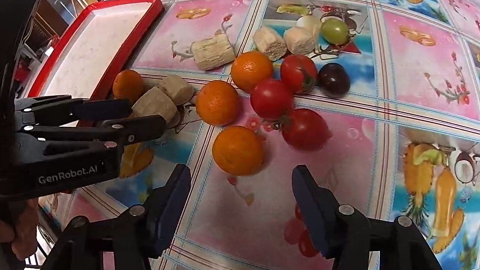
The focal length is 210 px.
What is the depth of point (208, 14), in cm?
25.4
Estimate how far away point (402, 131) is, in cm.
13.9
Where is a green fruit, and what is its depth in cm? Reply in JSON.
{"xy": [333, 28], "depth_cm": 17.4}
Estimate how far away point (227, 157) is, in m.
0.14
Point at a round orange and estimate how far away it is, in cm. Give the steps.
Position in the image: (237, 152)
Opposite edges: (212, 150), (263, 150)
Span in the image = 263 − 212 = 51 px
True span ≈ 3.5 cm
Distance from the camera = focal length × true span / span in the image = 210 × 3.5 / 51 = 14.4 cm
